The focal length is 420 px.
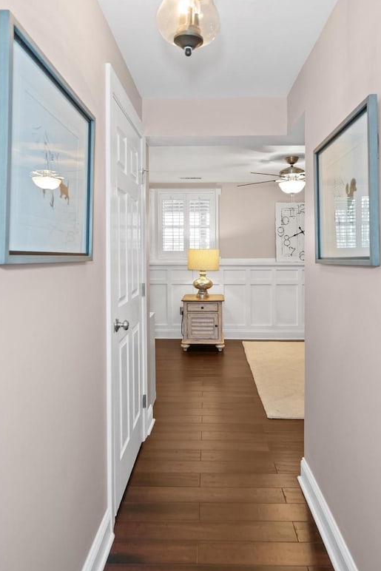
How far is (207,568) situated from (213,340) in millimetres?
3836

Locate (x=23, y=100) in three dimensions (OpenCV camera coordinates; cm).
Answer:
(-41, -45, 100)

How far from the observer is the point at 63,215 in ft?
4.36

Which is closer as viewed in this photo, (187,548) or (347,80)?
(347,80)

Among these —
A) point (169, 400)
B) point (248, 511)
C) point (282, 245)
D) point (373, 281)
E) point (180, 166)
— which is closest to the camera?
point (373, 281)

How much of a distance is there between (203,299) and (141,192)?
112 inches

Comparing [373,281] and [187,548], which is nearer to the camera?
[373,281]

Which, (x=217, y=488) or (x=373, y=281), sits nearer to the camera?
(x=373, y=281)

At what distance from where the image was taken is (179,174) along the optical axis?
18.7ft

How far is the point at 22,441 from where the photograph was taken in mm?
1113

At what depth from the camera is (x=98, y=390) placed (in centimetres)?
184

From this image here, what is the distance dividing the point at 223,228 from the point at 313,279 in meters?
4.16

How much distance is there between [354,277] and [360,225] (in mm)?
220

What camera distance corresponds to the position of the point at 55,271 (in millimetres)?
1322

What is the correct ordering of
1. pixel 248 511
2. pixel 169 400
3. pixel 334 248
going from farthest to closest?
pixel 169 400 > pixel 248 511 > pixel 334 248

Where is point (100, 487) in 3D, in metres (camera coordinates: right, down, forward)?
(-0.39, 0.89, 1.90)

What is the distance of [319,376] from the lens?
217 cm

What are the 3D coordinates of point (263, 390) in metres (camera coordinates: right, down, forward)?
(0.70, 0.99, 4.00)

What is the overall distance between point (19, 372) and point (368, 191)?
1.21m

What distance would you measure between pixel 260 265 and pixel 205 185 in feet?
4.84

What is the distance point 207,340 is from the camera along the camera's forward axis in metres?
5.62

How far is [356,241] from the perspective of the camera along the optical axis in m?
1.54

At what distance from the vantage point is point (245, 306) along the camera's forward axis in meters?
6.26
